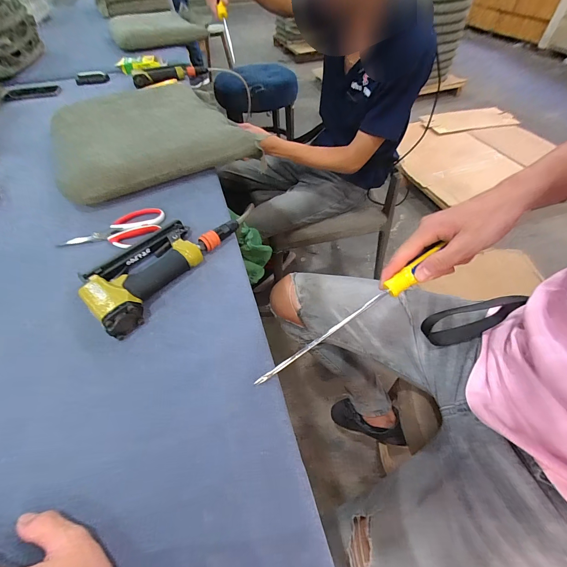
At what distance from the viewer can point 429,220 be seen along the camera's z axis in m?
0.339

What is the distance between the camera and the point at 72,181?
549 mm

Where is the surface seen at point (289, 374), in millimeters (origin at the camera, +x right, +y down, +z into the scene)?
(22, 344, 1109)

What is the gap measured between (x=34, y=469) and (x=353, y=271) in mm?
1362

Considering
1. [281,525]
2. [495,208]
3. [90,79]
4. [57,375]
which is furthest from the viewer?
[90,79]

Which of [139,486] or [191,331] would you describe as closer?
[139,486]

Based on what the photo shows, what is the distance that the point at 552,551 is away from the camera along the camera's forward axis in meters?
0.311

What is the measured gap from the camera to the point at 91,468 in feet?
1.005

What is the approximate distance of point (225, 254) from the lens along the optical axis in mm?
495

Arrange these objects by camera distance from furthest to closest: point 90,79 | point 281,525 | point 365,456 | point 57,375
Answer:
point 90,79 → point 365,456 → point 57,375 → point 281,525

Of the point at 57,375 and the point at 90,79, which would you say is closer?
the point at 57,375

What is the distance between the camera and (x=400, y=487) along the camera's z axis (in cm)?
41.8

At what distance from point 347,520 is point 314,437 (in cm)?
57.5

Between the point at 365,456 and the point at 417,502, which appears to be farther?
the point at 365,456

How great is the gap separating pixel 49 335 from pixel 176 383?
0.667 ft

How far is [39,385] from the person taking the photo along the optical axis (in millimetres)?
364

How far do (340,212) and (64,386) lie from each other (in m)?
0.880

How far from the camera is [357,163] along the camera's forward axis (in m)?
0.828

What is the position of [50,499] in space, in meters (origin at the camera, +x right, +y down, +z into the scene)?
(-0.229, 0.213, 0.290)

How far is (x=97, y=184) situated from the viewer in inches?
21.42

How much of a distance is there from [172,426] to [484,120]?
8.207 ft

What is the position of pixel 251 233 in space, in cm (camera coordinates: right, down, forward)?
(-8.1, -12.7, 75.1)

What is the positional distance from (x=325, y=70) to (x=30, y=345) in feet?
2.821
